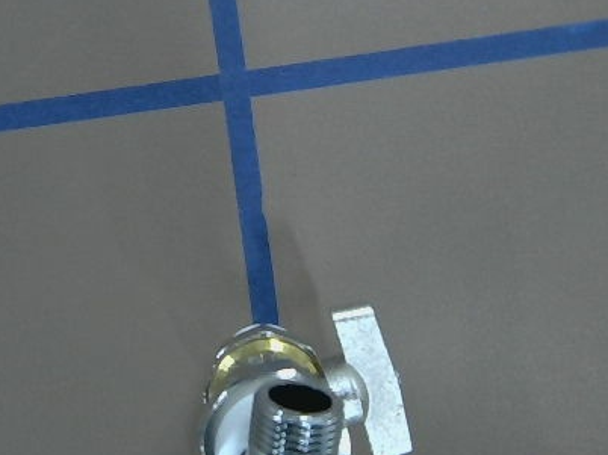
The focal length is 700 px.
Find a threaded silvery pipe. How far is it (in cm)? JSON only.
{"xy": [297, 416], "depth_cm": 17.5}
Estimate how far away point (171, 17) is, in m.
0.26
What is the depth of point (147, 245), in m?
0.27
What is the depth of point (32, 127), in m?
0.27
